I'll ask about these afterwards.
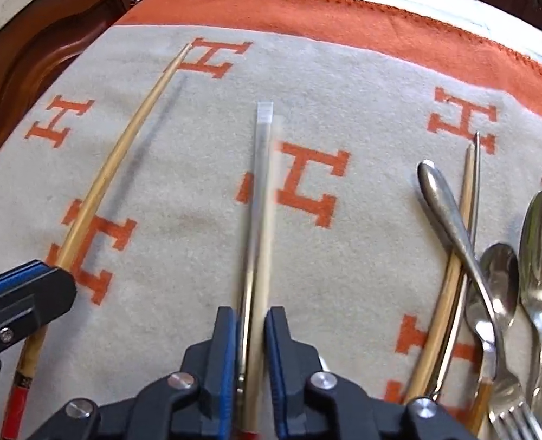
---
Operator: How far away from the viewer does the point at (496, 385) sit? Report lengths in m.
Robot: 0.104 m.
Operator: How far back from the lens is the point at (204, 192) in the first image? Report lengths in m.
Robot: 0.156 m.
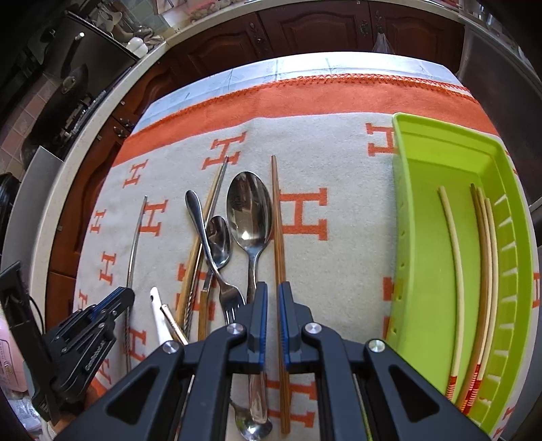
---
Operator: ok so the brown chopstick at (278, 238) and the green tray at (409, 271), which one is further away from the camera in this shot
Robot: The brown chopstick.
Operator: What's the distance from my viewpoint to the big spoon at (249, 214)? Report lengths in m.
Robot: 0.157 m.
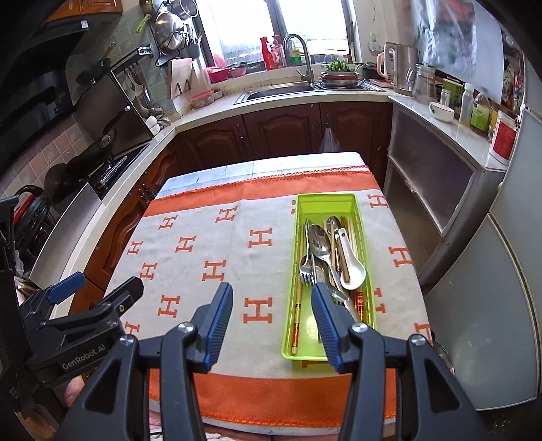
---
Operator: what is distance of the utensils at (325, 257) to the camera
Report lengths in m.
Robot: 0.329 m.
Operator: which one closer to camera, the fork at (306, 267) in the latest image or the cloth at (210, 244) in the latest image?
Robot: The fork.
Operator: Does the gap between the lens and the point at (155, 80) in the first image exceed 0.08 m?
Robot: Yes.
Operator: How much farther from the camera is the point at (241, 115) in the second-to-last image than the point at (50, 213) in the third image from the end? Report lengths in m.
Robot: 0.072 m.
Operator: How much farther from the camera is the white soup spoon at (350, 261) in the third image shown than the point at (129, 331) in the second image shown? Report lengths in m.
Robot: 0.136 m.
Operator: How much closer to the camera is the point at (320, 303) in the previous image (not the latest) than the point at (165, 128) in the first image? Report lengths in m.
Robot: 0.042 m.
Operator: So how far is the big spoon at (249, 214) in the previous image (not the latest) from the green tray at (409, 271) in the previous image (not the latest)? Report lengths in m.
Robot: 0.117 m.
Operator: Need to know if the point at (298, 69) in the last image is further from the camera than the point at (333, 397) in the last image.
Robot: Yes.
